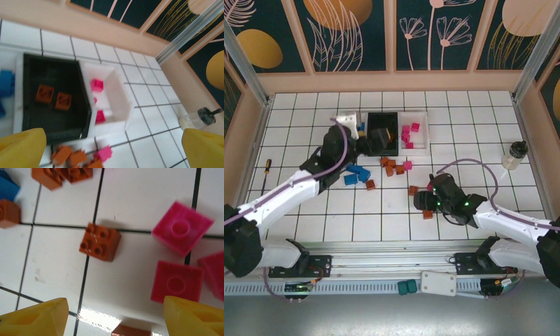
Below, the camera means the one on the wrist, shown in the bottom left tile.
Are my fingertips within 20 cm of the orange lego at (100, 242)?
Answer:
yes
